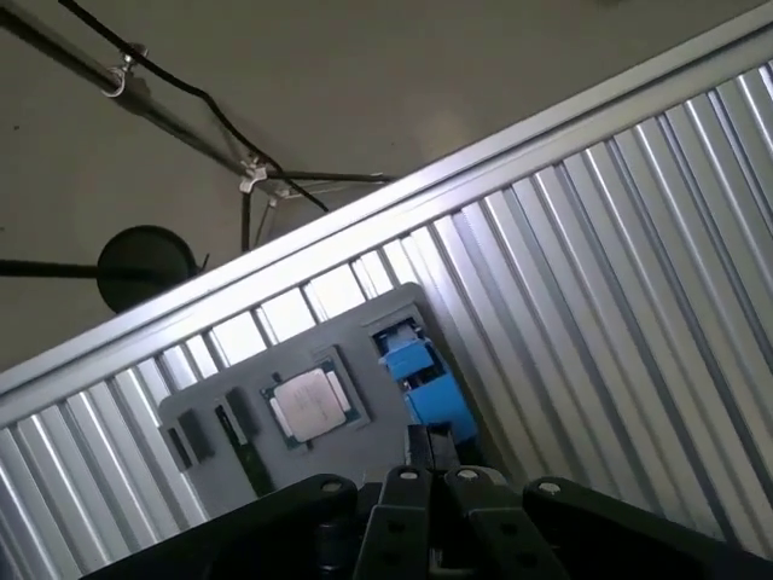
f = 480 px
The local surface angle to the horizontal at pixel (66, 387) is 0°.
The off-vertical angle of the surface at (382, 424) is 87°.
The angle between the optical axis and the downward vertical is 2°.
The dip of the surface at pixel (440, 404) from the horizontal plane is 5°.
